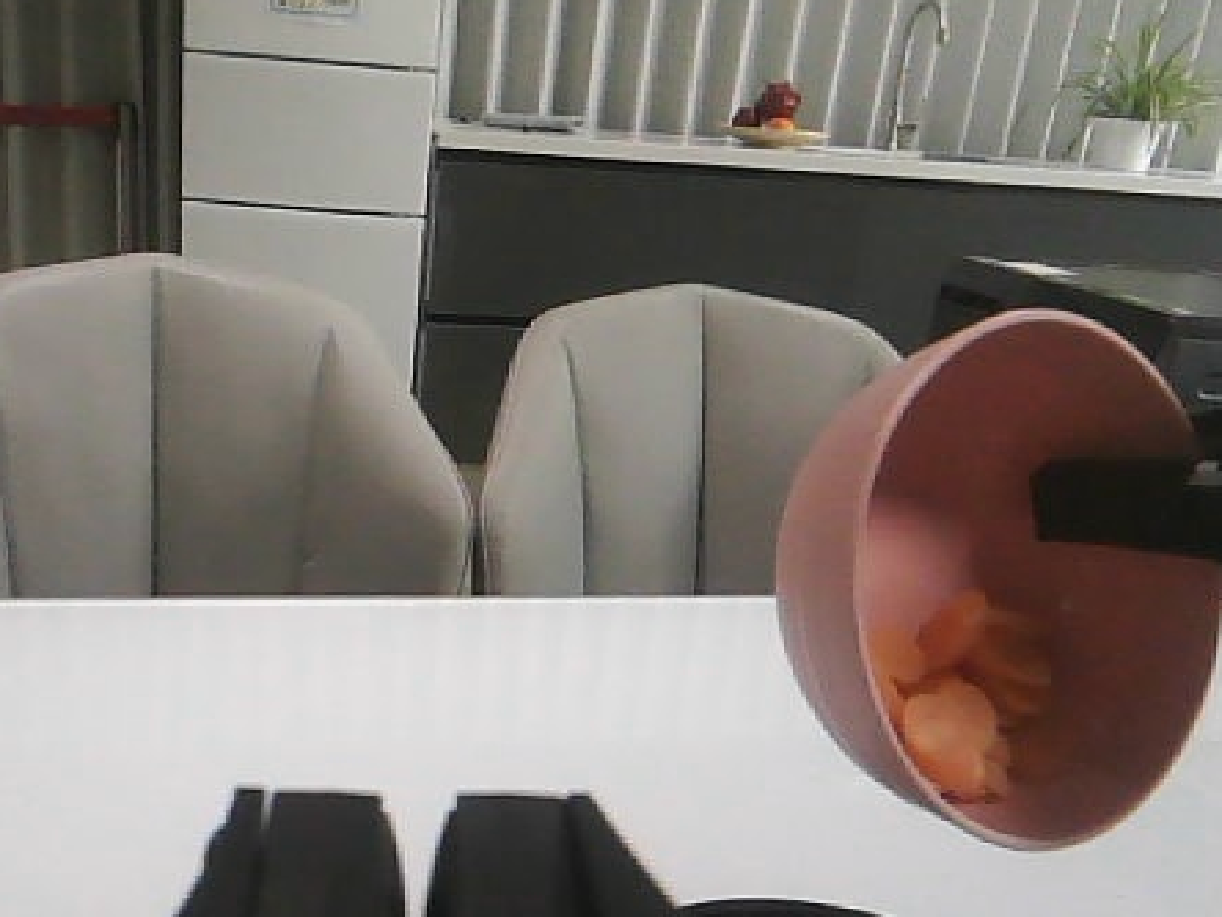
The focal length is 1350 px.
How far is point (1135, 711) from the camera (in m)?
0.363
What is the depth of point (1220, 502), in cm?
34.4
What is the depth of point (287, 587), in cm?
116.0
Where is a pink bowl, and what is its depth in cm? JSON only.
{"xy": [912, 491], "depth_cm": 38.1}
